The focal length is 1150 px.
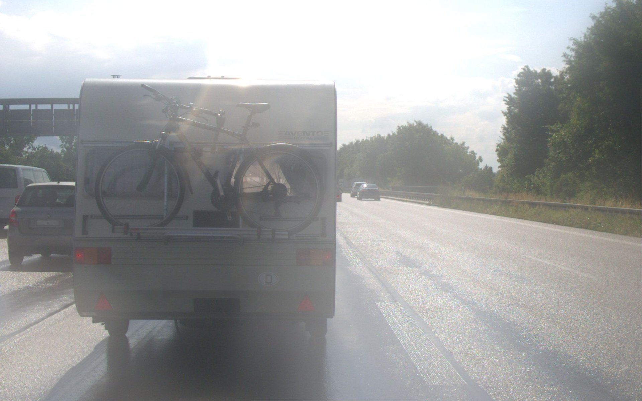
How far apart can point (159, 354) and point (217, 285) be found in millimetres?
903

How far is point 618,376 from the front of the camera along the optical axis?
9062 millimetres

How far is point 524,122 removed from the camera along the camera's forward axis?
235ft

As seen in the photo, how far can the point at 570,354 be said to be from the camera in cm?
1028

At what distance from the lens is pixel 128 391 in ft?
29.7

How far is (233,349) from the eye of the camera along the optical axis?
974 centimetres

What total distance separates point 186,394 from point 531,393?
255 cm

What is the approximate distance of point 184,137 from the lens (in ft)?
29.4

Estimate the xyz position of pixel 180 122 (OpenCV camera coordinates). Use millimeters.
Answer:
(-1081, -571, 8920)

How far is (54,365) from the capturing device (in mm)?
9395

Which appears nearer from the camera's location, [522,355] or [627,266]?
[522,355]

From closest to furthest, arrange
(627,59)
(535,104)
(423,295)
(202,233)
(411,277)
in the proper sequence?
(202,233) → (423,295) → (411,277) → (627,59) → (535,104)

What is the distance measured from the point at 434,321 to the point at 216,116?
4686 mm

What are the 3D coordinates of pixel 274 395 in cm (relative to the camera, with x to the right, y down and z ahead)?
(-34, 153, 881)

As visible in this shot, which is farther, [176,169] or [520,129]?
[520,129]

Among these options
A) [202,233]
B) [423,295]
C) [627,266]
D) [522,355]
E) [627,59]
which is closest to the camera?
[202,233]

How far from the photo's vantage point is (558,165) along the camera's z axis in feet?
194

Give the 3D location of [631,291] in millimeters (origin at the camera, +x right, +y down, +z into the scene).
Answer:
(4450, 1348, 16334)

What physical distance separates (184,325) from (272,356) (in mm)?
786

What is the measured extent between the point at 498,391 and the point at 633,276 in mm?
11116

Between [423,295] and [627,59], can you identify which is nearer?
[423,295]

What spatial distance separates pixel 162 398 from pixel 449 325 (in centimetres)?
443

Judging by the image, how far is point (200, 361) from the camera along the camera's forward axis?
30.9 feet
